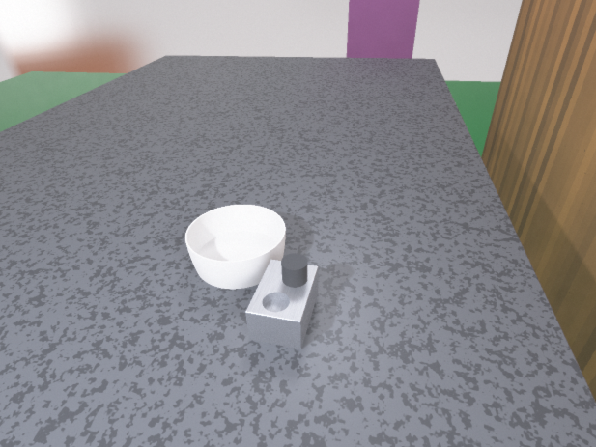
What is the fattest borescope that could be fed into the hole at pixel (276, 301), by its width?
26 millimetres
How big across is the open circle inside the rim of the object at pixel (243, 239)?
114 millimetres
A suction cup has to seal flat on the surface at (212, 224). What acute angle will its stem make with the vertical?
84 deg
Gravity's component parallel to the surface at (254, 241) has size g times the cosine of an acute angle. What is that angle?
90 deg
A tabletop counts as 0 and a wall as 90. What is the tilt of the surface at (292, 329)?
90 deg
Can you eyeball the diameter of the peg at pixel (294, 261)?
26 millimetres
